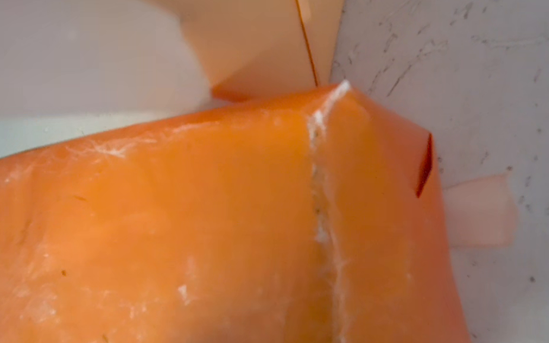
The estimated depth of the surface at (355, 320) from the camera is 73 mm.
Out of the surface at (379, 334) and the surface at (89, 180), the one further from the camera is the surface at (89, 180).
The camera sees the surface at (478, 270) at a depth of 126 mm.
Looking through the camera, the surface at (181, 333) is about 95 mm away.
The surface at (5, 248) sits 135 mm from the camera.
